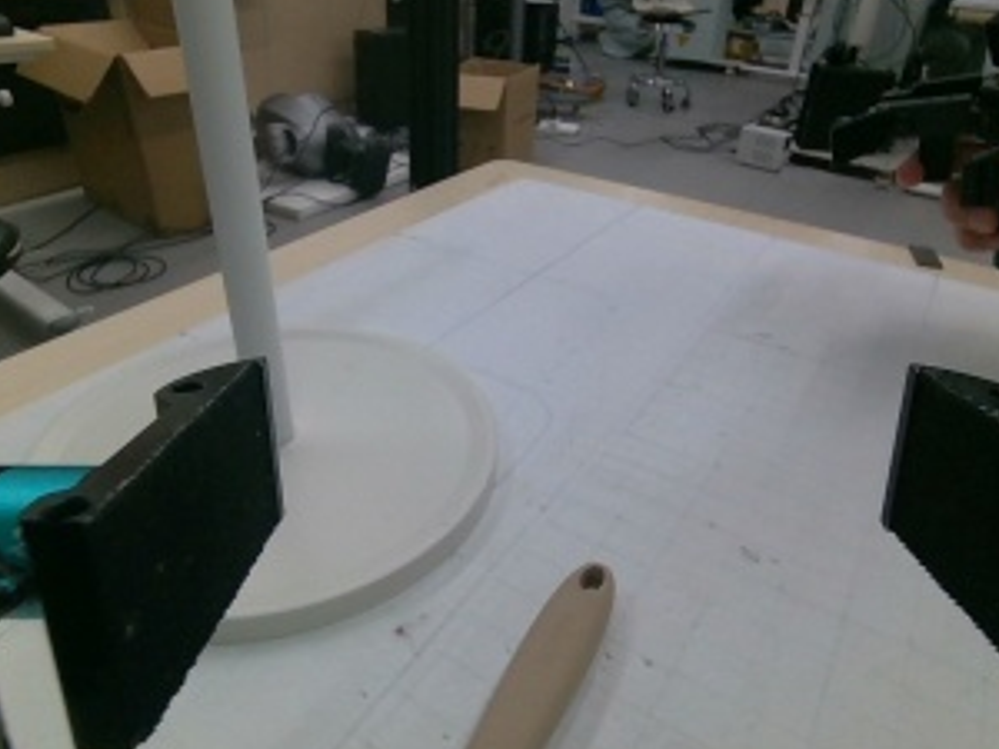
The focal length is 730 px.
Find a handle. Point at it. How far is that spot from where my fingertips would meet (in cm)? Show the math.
Where the fingertips would meet: pixel (571, 407), depth ≈ 11.4 cm
Handle: pixel (531, 700), depth ≈ 22.6 cm
Ahead = object depth − fingertip depth = 22.6 − 11.4 = 11.2 cm
Right of the fingertips ≈ -0.3 cm
Down from the fingertips ≈ 10.0 cm
Straight-line distance = √(ahead² + right² + down²) = √(11.2² + (-0.3)² + 10.0²) = 15.0 cm
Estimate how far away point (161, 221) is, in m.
2.166
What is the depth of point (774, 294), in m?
0.523
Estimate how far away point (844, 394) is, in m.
0.413
